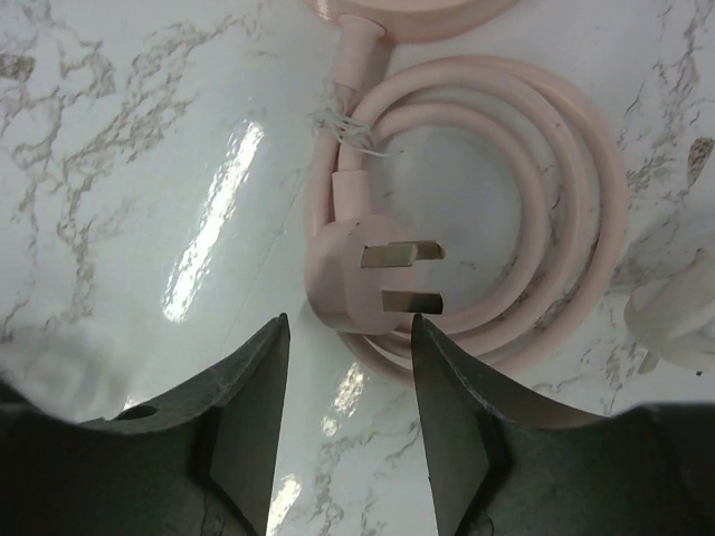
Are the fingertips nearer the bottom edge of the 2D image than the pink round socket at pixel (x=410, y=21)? Yes.
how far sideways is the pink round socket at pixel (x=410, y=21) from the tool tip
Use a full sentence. Compared with the fingertips, the pink round socket at pixel (x=410, y=21) sits off to the side by 2.0 cm right.
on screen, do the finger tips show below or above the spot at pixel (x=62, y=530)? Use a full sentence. The finger tips appear above the spot at pixel (x=62, y=530) in the 2D image.
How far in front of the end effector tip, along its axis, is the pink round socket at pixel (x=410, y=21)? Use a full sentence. The approach depth from the fingertips to the pink round socket at pixel (x=410, y=21) is about 6.9 cm.
